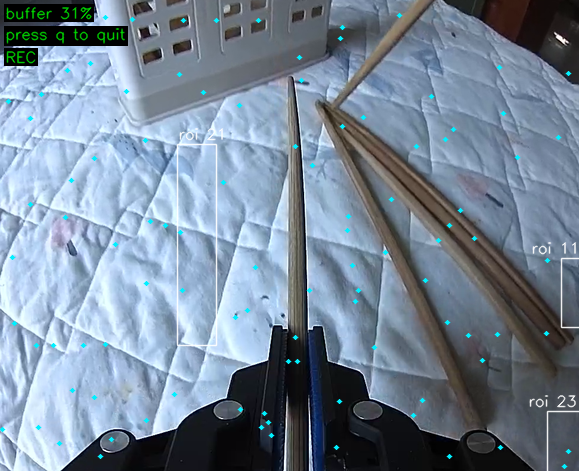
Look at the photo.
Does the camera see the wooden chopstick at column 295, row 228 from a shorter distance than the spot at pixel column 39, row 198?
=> yes
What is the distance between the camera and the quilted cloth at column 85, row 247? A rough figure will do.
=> 19 cm
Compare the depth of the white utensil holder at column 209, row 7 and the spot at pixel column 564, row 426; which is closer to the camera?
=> the spot at pixel column 564, row 426
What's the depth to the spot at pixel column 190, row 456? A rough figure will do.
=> 6 cm
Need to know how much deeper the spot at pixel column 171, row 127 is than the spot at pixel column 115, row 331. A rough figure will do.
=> 9 cm
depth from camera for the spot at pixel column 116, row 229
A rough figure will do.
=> 20 cm
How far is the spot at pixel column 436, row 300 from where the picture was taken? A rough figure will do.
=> 18 cm
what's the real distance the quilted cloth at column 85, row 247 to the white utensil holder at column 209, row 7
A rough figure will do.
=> 18 cm
